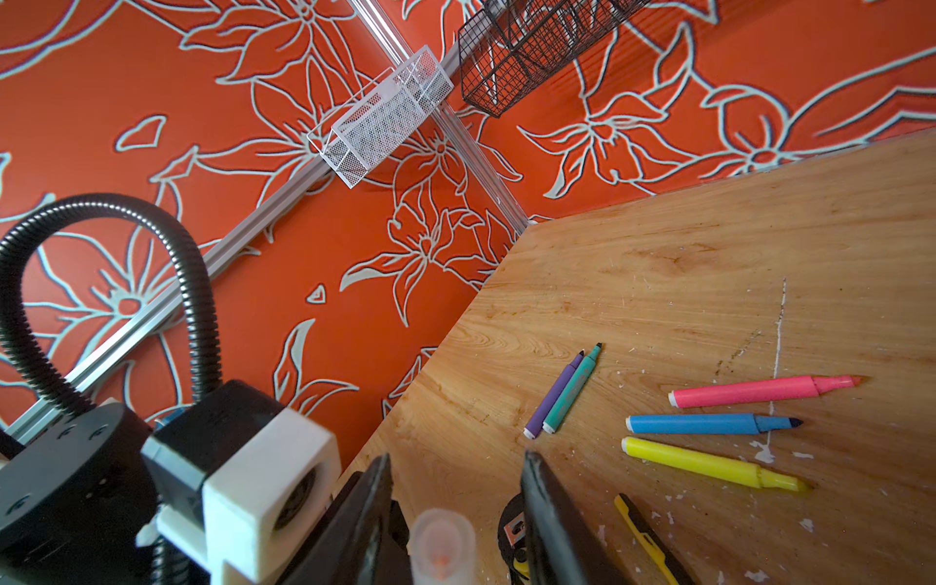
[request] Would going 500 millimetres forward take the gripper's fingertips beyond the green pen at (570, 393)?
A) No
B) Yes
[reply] B)
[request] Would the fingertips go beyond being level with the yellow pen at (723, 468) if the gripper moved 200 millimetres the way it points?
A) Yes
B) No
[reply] A)
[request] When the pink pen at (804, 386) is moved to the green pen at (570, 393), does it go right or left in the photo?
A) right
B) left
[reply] B)
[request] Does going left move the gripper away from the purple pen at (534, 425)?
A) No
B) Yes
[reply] B)
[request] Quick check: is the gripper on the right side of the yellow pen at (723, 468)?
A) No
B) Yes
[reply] A)
